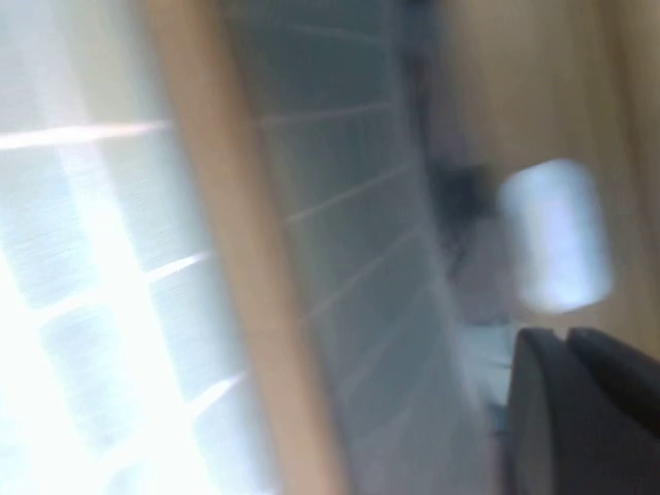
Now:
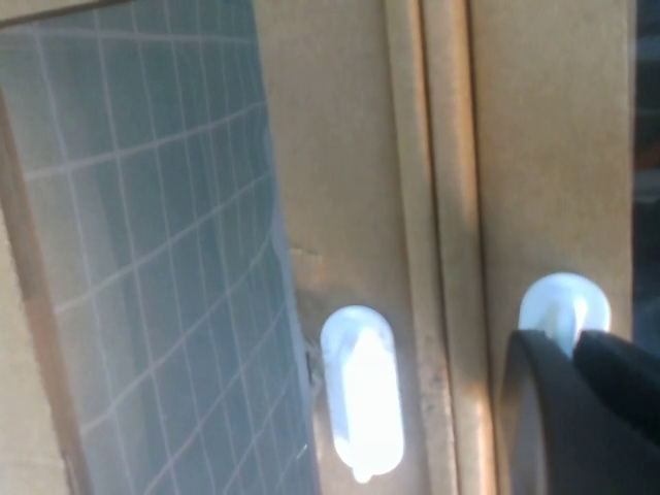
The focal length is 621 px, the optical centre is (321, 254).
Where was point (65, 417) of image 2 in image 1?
[300, 288]
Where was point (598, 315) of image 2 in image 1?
out of view
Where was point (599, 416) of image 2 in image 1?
on the gripper
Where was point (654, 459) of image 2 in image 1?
on the gripper
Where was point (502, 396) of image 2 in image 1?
on the gripper
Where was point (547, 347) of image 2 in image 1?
on the gripper
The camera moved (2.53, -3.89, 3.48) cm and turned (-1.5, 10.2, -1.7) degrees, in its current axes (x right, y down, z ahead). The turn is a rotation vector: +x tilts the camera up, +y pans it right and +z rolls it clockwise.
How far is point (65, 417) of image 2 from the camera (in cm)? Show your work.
In image 1: (300, 288)
Lens distortion: small
With the camera's turn undone = (300, 288) rotated by (1.5, -10.2, 1.7) degrees = (187, 270)
Shift in y = 270 - 417 = -147 px
Pixels from centre = 270 - 254 = 16 px
Depth = (focal length · move down - pixels from centre · move ahead) / shift = (621 · (-3.89) - 16 · 3.48) / (-147) = (-2415.69 - 55.68) / (-147) = -2471.37 / (-147) = 16.8 cm
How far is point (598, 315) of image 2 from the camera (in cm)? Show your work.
In image 1: out of view, so can't triangulate
Estimated depth ≈ 11.7 cm
